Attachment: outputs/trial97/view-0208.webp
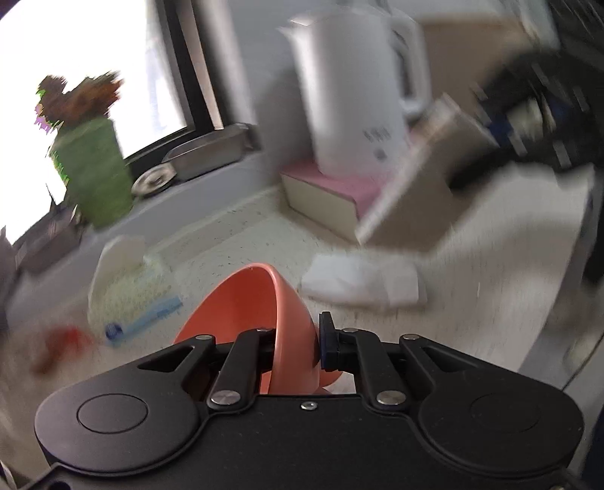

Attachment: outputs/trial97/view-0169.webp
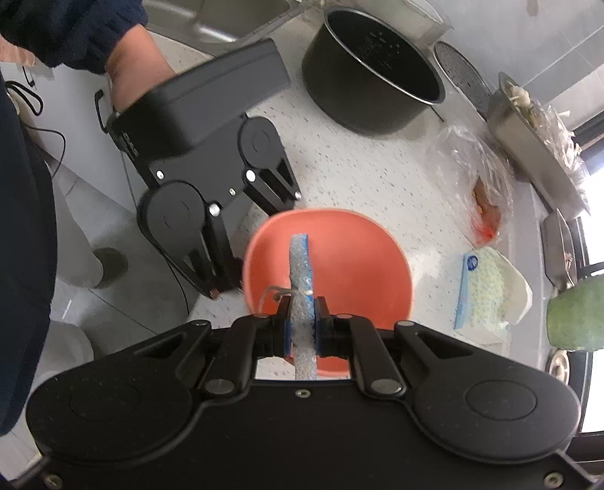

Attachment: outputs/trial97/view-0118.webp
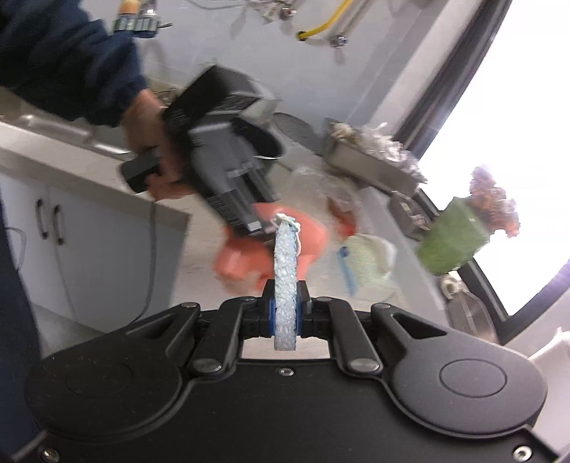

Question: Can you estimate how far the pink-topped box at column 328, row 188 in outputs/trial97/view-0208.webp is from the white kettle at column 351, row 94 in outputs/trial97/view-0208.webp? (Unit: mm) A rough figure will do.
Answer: My estimate is 116mm.

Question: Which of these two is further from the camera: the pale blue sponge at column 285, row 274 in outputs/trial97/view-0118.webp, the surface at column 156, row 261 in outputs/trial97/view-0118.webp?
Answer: The surface at column 156, row 261 in outputs/trial97/view-0118.webp lies farther out.

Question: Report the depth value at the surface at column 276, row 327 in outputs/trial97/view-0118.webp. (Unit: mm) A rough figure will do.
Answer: Looks like 99mm.

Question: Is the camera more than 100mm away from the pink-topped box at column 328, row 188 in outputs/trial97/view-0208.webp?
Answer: yes

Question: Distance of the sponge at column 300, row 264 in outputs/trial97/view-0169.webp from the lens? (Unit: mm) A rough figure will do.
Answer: Looks like 128mm.

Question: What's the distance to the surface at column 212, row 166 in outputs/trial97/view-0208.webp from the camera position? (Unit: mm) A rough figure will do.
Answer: 388mm or so.

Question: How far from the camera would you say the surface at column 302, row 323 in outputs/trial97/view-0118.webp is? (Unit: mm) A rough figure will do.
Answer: Roughly 93mm from the viewpoint.

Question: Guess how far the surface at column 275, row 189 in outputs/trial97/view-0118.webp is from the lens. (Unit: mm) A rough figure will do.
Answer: Depth: 651mm.

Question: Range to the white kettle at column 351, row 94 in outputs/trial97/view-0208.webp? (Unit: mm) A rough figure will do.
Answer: I'd estimate 286mm.

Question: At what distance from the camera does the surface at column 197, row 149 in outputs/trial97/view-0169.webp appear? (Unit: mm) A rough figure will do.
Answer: About 160mm.

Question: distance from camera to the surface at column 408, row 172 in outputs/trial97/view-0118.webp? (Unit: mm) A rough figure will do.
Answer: 677mm.

